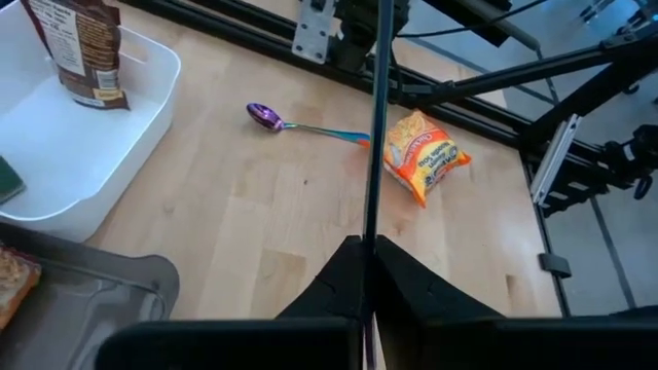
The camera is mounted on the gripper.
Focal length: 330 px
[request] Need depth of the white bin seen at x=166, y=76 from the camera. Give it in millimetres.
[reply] 328 mm
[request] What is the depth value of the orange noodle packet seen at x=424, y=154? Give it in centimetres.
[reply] 45 cm
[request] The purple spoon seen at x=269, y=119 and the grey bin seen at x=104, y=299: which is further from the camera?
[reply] the purple spoon
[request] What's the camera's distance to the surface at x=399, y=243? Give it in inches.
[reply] 16 in
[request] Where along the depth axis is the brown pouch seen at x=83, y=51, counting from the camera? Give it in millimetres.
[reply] 287 mm
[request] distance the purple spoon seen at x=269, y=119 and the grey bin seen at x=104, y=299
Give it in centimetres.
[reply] 25 cm
